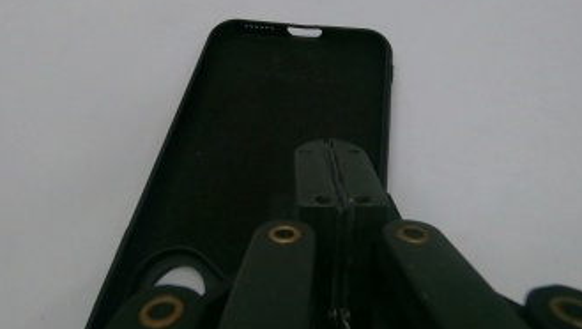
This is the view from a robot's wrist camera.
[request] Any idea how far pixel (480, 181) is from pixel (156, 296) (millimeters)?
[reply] 114
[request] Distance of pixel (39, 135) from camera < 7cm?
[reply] Nope.
